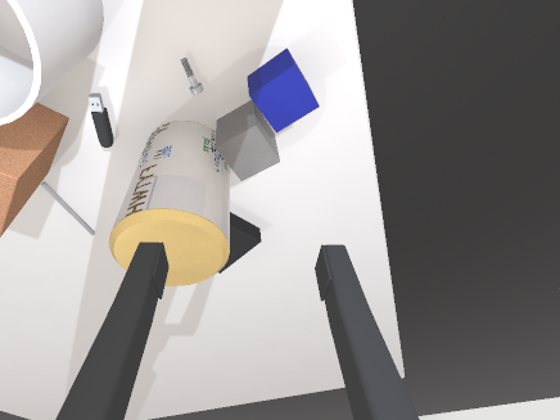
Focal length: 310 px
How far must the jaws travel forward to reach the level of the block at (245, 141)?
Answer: The block at (245, 141) is 112 mm ahead.
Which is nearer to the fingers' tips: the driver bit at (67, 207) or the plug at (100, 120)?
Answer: The plug sits closer.
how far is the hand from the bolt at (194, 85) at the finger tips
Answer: 150 mm away.
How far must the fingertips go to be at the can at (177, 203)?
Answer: About 67 mm.
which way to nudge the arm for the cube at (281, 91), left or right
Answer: My answer: right.
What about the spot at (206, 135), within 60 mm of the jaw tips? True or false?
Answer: false
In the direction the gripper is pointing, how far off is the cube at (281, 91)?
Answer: Still 120 mm.
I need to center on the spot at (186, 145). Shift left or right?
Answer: The spot at (186, 145)? left.
